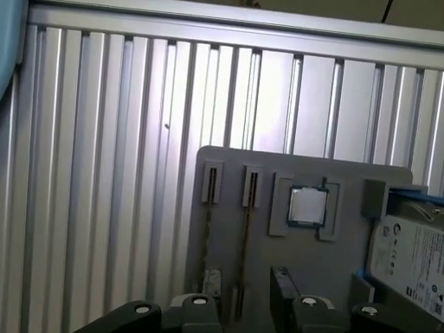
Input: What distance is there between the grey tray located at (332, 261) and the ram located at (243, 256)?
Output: Approximately 0.086 metres.
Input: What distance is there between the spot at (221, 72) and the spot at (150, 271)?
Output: Approximately 0.201 metres.
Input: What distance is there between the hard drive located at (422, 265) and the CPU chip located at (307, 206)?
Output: Approximately 0.102 metres.
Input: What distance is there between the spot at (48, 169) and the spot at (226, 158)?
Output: Approximately 0.168 metres.
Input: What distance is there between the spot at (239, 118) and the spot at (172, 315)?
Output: Approximately 0.236 metres.
